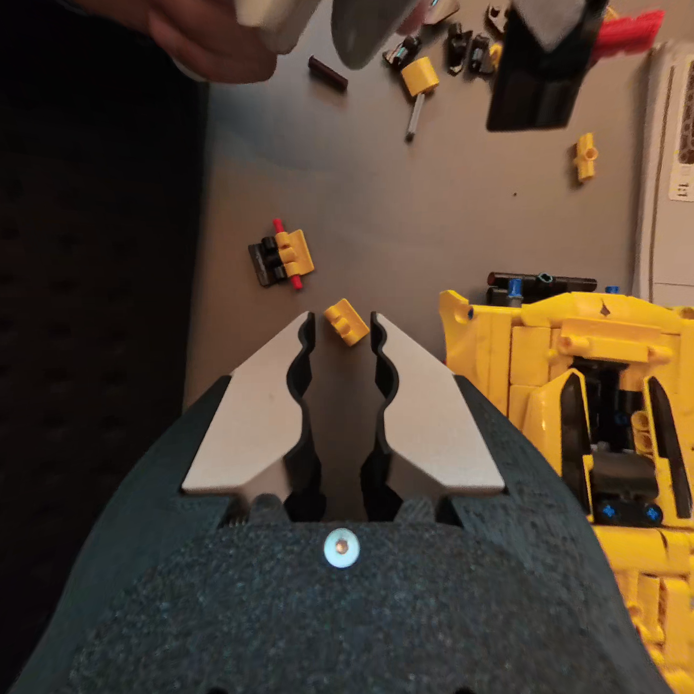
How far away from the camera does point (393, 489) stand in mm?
74

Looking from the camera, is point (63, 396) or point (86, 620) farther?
point (63, 396)

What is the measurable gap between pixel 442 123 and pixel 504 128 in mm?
136

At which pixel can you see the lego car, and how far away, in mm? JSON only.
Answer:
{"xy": [563, 375], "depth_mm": 113}

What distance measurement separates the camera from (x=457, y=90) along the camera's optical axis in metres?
0.17

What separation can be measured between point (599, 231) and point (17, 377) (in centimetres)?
31.5

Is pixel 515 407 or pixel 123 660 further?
pixel 515 407

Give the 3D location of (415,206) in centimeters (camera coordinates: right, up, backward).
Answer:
(3.9, 8.1, -16.8)

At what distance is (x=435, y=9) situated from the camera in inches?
6.37

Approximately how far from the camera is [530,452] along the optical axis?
70 millimetres

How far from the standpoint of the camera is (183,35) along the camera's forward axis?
11.0 cm

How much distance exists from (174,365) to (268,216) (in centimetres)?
9.7

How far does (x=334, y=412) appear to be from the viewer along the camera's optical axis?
16.7 centimetres

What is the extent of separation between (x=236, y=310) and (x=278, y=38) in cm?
11.7

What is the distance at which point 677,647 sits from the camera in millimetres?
102

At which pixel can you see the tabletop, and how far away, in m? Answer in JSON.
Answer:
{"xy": [413, 225], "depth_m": 0.168}

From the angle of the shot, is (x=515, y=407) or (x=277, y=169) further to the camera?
(x=277, y=169)

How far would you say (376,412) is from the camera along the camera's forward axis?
0.17 metres

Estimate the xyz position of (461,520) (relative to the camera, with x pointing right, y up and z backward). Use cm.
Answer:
(2.2, -3.4, -5.7)

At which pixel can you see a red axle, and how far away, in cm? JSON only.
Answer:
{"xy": [279, 226], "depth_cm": 15.9}
